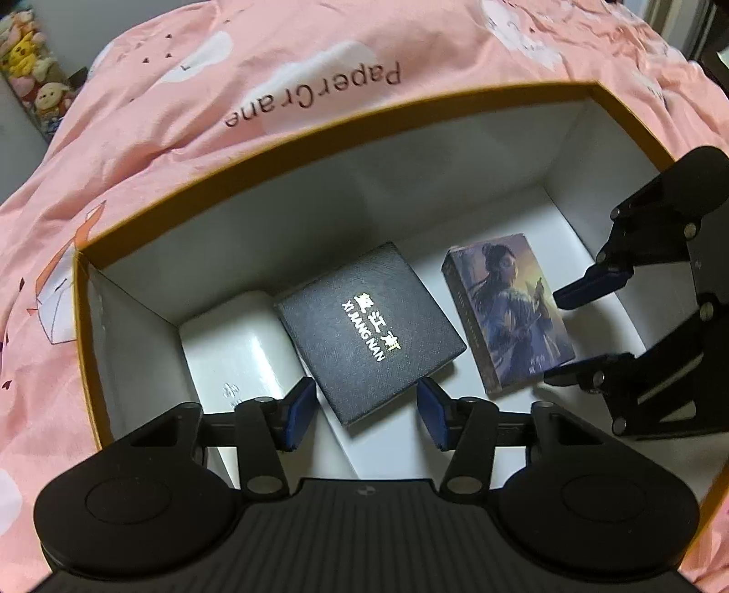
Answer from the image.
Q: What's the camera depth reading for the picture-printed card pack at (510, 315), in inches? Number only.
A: 7
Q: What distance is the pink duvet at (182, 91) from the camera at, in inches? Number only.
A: 10
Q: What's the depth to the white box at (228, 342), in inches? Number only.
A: 7
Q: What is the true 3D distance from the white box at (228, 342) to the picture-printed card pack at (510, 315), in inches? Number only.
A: 6
